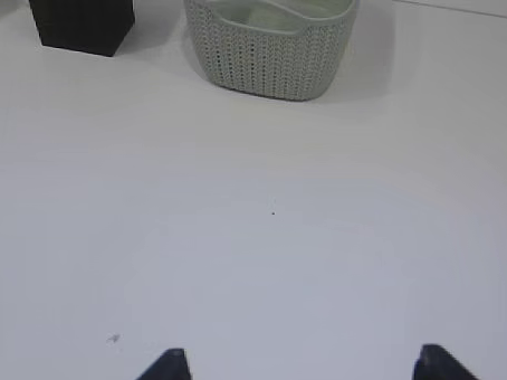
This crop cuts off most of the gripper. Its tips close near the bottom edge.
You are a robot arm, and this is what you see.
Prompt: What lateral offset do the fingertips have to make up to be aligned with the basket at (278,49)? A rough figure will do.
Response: left by 10 millimetres

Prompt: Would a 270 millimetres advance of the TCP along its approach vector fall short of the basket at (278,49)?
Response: yes

